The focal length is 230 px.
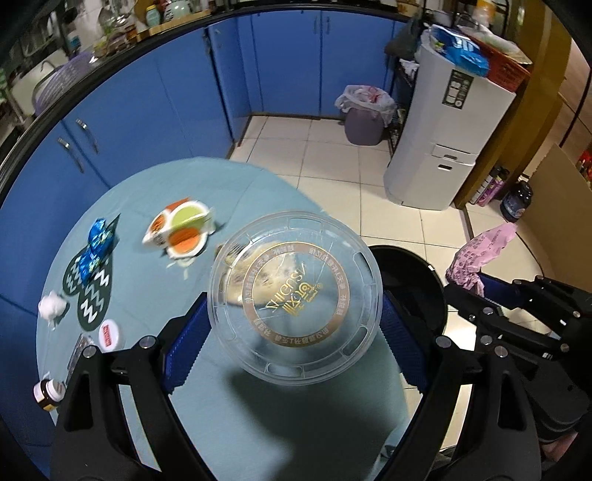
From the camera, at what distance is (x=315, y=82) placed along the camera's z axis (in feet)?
3.591

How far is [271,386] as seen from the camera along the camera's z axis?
0.161m

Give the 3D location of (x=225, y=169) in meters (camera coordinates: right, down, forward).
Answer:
(-0.094, -0.092, 0.287)

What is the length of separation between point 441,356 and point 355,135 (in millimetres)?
1292

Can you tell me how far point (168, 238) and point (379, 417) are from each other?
0.264 meters

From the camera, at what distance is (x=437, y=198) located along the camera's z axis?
2.925 feet

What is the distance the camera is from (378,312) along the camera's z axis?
4.12 inches

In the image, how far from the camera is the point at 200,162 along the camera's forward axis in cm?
30.2

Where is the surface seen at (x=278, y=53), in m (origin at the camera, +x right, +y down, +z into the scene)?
(-0.090, -1.014, 0.951)

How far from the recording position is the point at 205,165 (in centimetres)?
29.6

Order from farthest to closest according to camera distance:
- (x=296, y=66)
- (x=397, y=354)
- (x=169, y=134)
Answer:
(x=296, y=66), (x=169, y=134), (x=397, y=354)

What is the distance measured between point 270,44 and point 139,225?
48.20 inches

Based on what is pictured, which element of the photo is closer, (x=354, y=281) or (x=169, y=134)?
(x=354, y=281)

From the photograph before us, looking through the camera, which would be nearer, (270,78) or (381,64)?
(381,64)

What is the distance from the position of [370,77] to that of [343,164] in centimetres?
56.5

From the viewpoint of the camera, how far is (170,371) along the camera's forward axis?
2.41 inches

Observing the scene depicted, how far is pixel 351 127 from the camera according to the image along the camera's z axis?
113.7 cm
